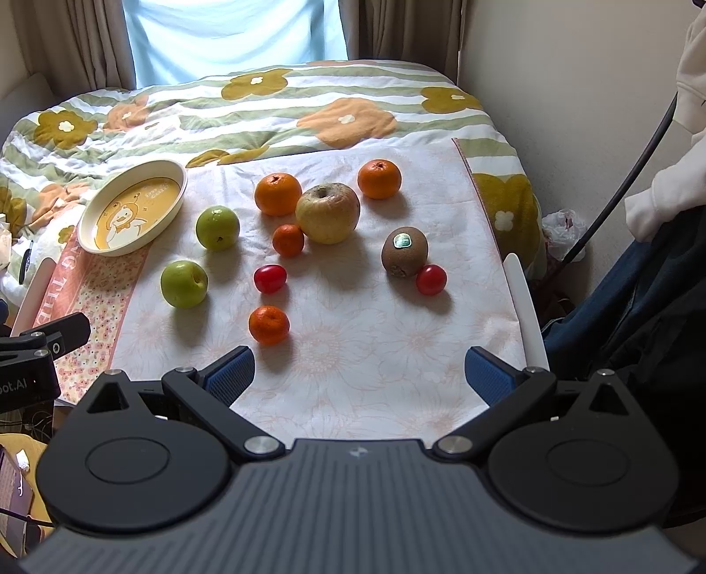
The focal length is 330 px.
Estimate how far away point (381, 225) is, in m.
0.402
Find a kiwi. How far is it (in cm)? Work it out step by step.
Position in the image: (405, 250)
Edges: (381, 252), (427, 252)
Size in the image = 427 - 381 = 46 px
Physical size ≈ 4.8 cm
Distance = focal length * physical size / size in the image = 330 * 4.8 / 46 = 34.4 cm
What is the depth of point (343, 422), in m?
0.263
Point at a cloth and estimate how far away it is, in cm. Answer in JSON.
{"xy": [371, 359], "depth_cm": 30.1}
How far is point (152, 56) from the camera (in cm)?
118.4
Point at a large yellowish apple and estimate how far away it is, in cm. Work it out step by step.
Position in the image: (327, 212)
Edges: (295, 213), (359, 213)
Size in the image = 359 - 295 = 64 px
Physical size ≈ 7.0 cm
Distance = focal length * physical size / size in the image = 330 * 7.0 / 64 = 36.1 cm
